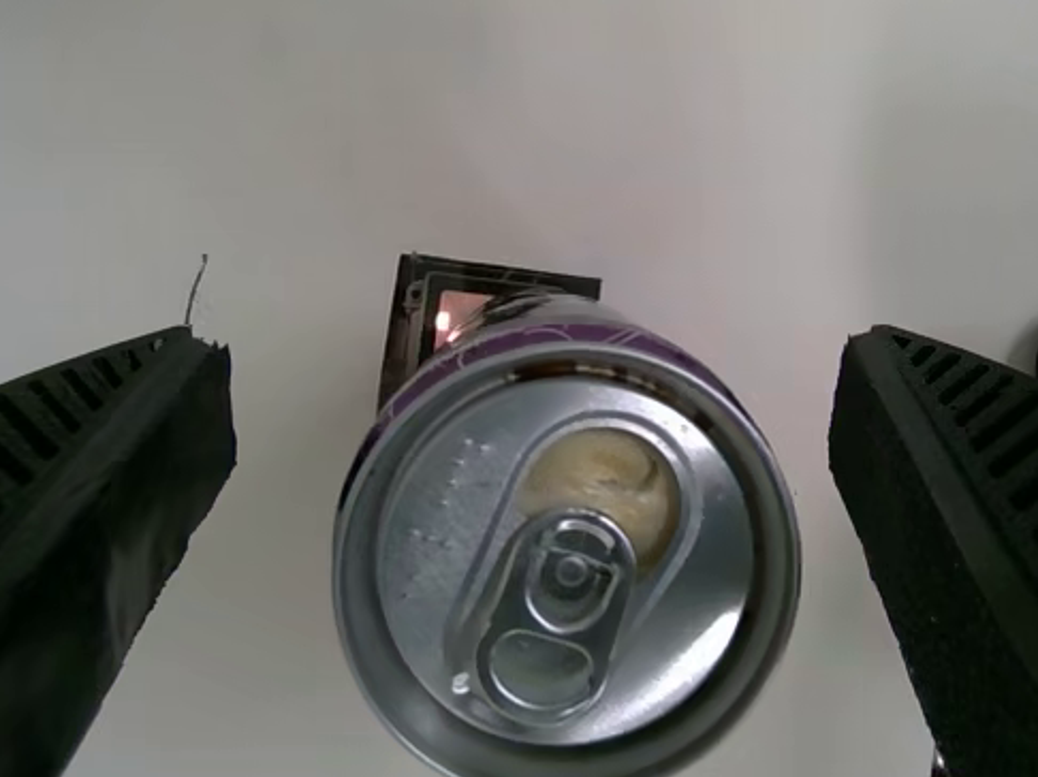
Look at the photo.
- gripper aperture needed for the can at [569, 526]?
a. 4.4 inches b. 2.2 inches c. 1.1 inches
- b. 2.2 inches
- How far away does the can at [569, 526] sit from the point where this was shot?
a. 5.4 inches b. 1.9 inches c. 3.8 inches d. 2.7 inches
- c. 3.8 inches
